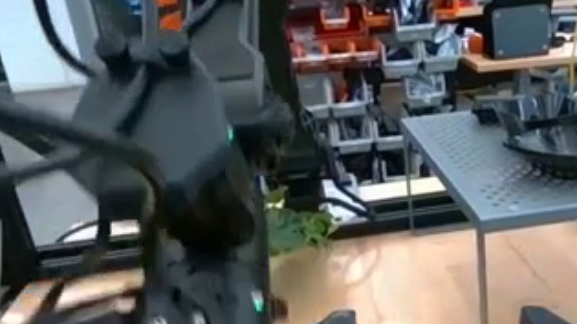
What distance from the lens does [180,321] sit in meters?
0.249

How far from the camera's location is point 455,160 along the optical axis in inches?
21.67

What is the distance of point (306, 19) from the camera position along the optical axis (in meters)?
2.419

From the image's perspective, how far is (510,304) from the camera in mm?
569

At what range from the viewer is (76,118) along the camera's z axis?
25.8 cm

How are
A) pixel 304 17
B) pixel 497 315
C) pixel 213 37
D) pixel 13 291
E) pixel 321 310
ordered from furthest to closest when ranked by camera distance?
pixel 304 17 > pixel 13 291 > pixel 321 310 > pixel 497 315 > pixel 213 37

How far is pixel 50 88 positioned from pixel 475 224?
537.9cm

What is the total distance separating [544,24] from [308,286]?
1954 mm

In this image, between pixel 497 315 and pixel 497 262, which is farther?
pixel 497 262

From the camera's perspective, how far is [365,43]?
236.9cm

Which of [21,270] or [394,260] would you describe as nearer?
[394,260]

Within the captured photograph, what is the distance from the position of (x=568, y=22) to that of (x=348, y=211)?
2444 mm

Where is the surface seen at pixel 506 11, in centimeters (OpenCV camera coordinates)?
(83.2, -57.0, 223.0)

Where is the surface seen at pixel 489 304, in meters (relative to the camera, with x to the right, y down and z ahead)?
(0.207, 0.146, 0.575)

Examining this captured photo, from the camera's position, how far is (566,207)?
16.43 inches

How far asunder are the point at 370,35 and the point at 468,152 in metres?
1.868

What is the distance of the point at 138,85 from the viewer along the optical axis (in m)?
0.258

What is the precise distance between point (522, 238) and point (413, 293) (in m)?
0.183

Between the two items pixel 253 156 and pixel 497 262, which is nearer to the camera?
pixel 253 156

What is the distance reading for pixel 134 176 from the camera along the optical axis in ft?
0.794

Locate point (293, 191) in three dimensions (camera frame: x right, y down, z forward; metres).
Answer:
(0.010, 0.039, 0.763)

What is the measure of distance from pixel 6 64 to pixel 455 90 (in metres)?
4.169

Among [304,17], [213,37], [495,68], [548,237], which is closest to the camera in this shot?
[213,37]
